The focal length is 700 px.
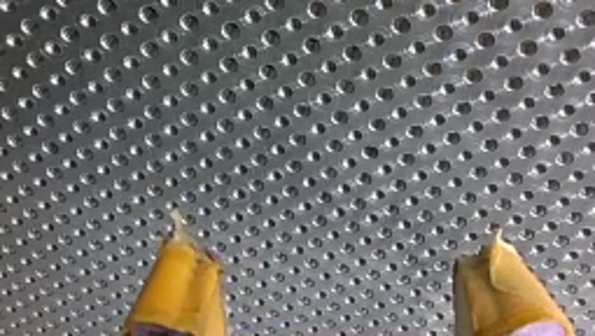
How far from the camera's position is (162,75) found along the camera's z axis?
1.203 ft

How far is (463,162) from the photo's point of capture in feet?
1.232

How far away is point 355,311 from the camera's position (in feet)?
1.564

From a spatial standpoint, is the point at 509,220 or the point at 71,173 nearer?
the point at 509,220

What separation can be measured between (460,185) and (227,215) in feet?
0.466

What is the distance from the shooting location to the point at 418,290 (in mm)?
457

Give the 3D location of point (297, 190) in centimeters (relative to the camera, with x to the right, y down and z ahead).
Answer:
(0.0, 1.3, 41.2)

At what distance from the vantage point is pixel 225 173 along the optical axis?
41.3 cm

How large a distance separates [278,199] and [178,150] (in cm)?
6.5

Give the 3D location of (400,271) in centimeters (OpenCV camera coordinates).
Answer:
(6.5, 6.6, 44.2)

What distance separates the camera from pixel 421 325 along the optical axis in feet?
1.565

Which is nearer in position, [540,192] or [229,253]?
[540,192]

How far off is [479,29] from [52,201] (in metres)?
0.280

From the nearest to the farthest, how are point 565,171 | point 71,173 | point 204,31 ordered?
point 204,31, point 565,171, point 71,173

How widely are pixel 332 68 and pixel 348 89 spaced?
0.015 m

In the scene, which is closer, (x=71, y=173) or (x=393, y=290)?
(x=71, y=173)

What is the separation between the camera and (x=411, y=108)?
1.172 ft

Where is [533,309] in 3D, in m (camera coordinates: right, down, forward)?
(0.039, 0.023, 0.114)

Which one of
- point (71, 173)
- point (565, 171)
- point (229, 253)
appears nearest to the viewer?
point (565, 171)

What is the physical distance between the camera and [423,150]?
0.375 m

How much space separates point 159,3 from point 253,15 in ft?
0.147

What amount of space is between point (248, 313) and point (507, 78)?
0.254 m

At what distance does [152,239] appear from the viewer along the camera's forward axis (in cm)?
45.6
